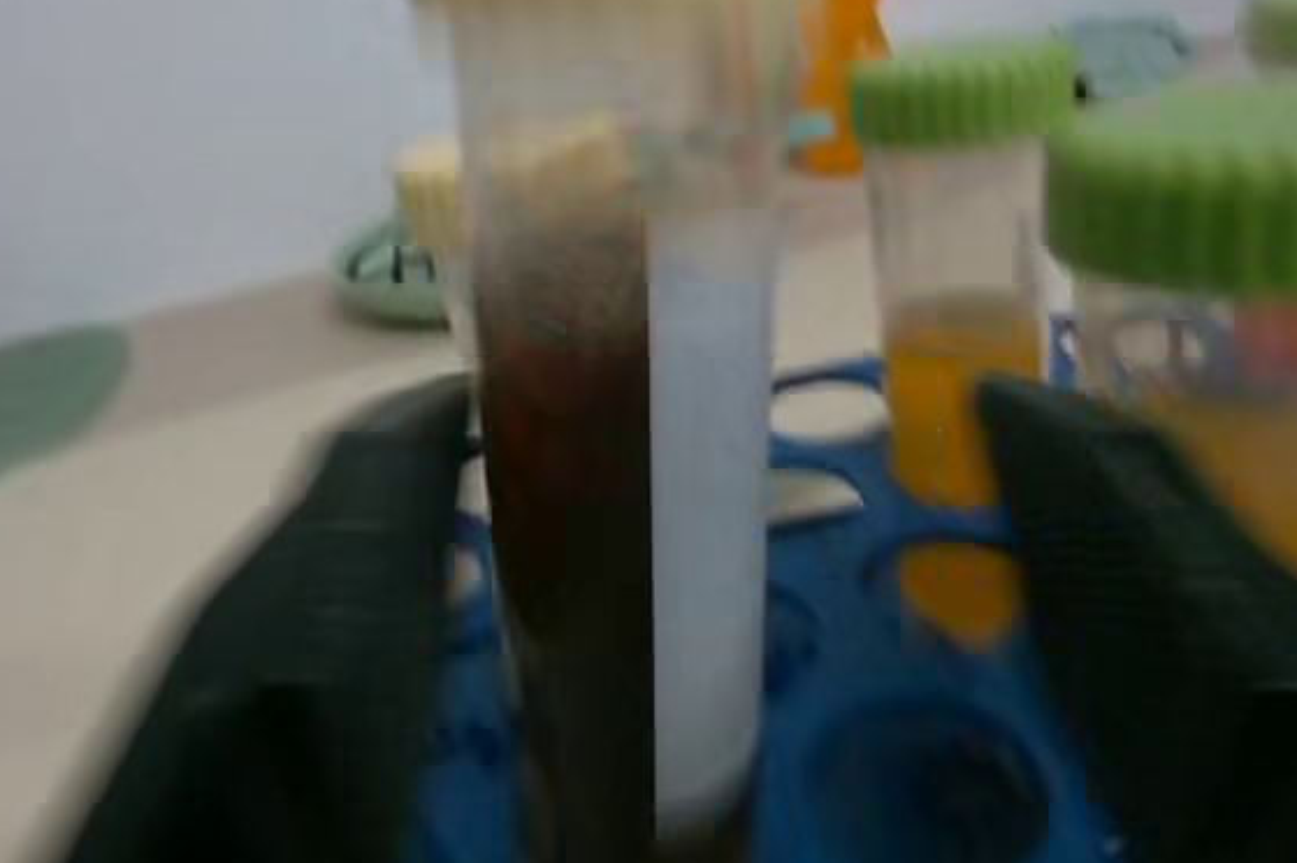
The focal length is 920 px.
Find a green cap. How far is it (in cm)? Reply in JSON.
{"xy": [977, 89], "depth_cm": 13.2}
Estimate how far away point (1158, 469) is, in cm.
8.0
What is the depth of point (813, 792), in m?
0.11
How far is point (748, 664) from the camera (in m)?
0.10
